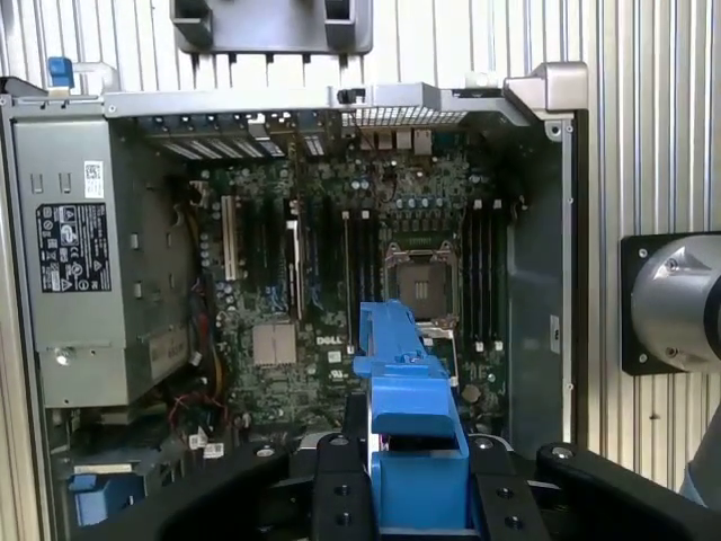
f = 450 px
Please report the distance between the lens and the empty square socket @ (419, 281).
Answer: Somewhere near 47.9 centimeters.
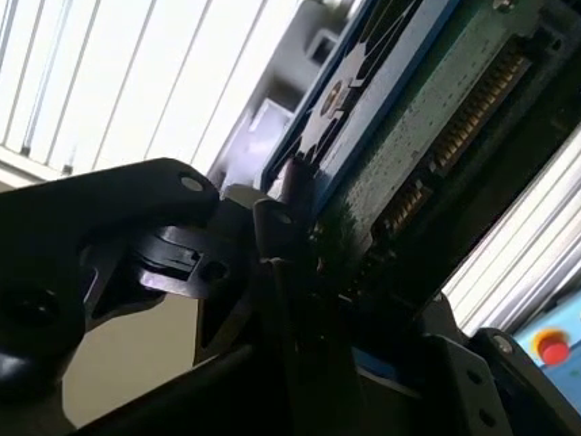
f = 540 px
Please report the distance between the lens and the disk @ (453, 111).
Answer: Somewhere near 10.1 centimeters.
